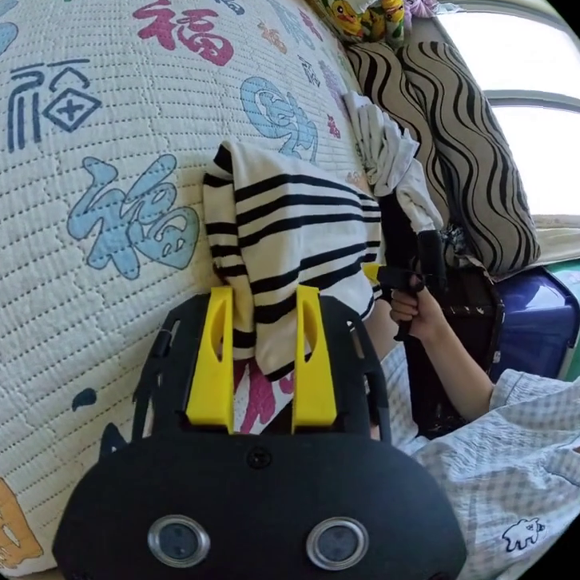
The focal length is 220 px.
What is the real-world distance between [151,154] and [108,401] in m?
0.184

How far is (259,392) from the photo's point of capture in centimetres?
23.5

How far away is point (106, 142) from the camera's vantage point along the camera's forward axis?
101 mm

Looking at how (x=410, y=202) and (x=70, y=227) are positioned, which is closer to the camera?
(x=70, y=227)

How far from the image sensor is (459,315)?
0.670 m

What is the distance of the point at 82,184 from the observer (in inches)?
3.70

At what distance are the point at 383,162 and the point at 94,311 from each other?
0.683 m

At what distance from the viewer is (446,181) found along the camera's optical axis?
0.852 meters

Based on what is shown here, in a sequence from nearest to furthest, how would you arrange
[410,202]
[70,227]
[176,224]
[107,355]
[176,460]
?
[176,460] → [70,227] → [107,355] → [176,224] → [410,202]

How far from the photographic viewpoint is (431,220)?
637mm

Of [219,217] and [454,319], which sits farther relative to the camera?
[454,319]

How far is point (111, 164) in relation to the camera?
10.7cm

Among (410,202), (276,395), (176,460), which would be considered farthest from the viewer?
(410,202)

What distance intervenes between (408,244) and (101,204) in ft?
2.471

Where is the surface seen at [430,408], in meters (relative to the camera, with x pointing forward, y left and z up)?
(0.775, -0.600, -0.495)

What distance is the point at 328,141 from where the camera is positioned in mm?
374

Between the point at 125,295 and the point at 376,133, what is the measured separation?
0.666 meters

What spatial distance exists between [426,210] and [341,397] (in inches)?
29.98

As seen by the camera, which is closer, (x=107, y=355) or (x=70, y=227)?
(x=70, y=227)

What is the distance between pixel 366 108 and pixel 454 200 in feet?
2.304

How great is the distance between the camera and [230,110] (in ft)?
0.610

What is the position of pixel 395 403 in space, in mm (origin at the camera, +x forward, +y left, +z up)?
(432, -237, -246)

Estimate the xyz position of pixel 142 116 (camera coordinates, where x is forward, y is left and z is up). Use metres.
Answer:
(0.117, 0.111, 0.136)
